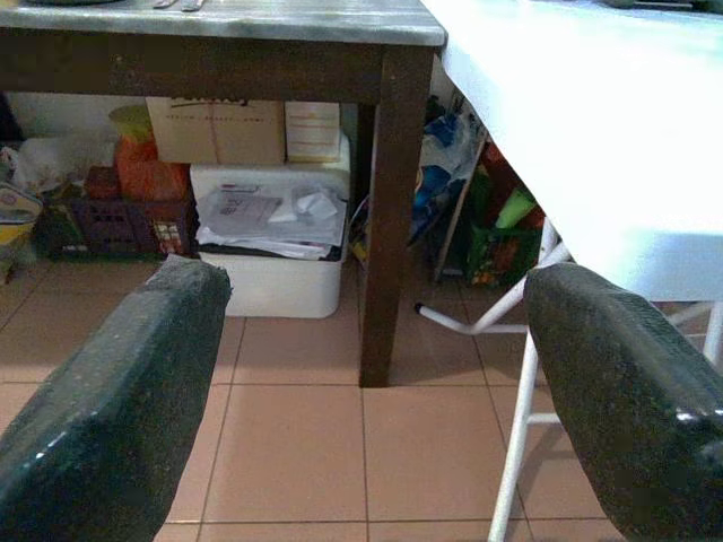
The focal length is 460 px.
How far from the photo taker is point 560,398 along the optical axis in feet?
0.292

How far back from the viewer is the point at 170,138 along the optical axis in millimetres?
1061

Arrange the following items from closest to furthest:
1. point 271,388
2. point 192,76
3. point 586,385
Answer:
point 586,385, point 192,76, point 271,388

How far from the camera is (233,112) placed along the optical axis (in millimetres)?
1030

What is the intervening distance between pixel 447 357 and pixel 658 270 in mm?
885

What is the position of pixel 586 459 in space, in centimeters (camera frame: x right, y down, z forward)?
(3.8, 3.3, 8.0)

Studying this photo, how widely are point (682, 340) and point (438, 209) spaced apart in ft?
3.318

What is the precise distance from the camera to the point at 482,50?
441mm

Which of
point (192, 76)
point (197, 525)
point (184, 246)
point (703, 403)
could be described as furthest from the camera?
point (184, 246)

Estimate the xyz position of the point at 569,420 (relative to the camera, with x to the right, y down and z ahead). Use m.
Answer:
(0.038, 0.029, 0.085)

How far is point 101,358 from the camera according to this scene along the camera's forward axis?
0.205 feet

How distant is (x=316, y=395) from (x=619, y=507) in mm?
933

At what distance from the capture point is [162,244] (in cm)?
124.9

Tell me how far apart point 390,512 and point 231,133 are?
2.811 feet

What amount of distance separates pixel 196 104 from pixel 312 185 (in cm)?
30.9

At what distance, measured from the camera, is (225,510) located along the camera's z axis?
0.792 meters

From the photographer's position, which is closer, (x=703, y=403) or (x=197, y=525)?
(x=703, y=403)

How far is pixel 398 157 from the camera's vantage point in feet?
2.113

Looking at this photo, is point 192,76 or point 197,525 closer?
point 192,76

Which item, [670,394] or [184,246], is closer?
[670,394]

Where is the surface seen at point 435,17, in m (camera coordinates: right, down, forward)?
(0.087, -0.306, 0.564)

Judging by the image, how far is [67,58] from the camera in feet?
1.799

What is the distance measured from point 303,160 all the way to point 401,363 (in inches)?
21.44
